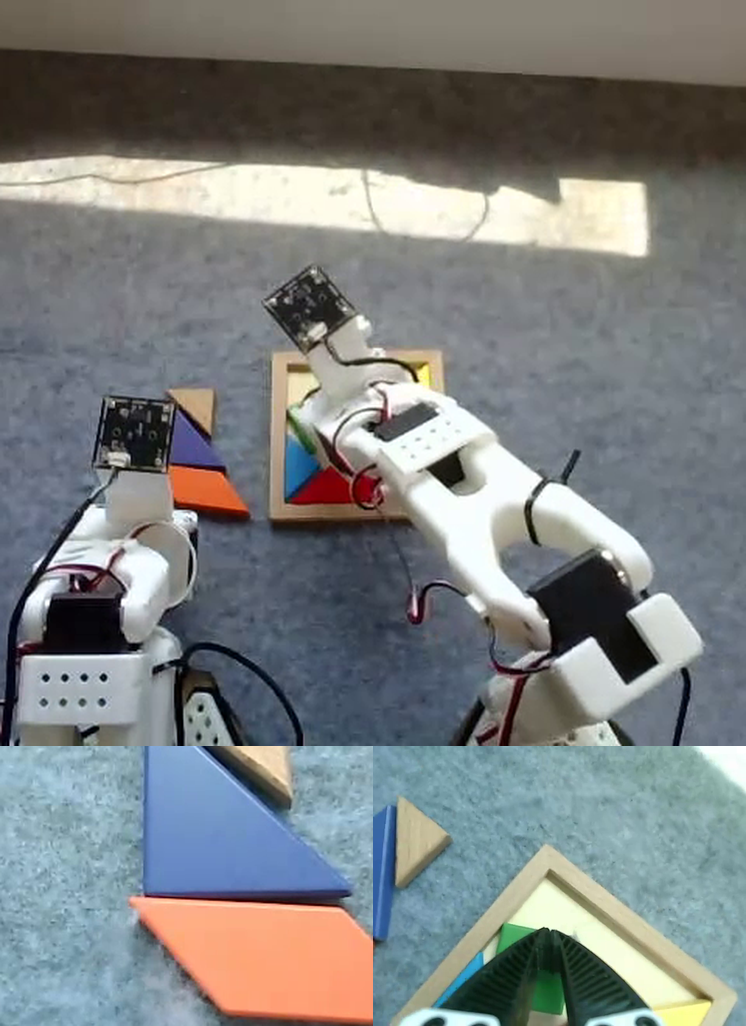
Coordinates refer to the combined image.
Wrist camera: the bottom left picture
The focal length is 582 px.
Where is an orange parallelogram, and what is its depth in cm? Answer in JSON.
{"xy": [289, 960], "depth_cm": 12.5}
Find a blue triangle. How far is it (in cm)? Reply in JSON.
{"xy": [213, 835], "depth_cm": 13.0}
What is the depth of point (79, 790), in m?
0.14
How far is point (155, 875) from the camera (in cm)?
13.0
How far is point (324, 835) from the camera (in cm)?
13.8
